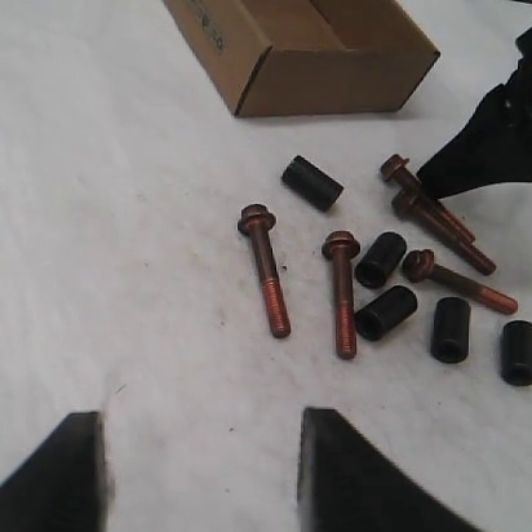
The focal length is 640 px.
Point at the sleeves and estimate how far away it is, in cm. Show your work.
Location: (380, 258)
Opposite edges: (367, 250), (395, 270)
Size in pixels = √((395 − 367)² + (270 − 250)²) = 34 px
Actual size ≈ 1.8 cm
Depth = focal length × actual size ÷ size in pixels = 640 × 1.8 ÷ 34 = 33.9 cm
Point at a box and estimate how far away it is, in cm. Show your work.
Location: (327, 78)
Opposite edges: (196, 58), (437, 58)
Size in pixels = 437 − 196 = 241 px
Actual size ≈ 16.3 cm
Depth = focal length × actual size ÷ size in pixels = 640 × 16.3 ÷ 241 = 43.3 cm
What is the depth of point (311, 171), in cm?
36.1
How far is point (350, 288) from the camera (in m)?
0.33
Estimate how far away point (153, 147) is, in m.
0.35
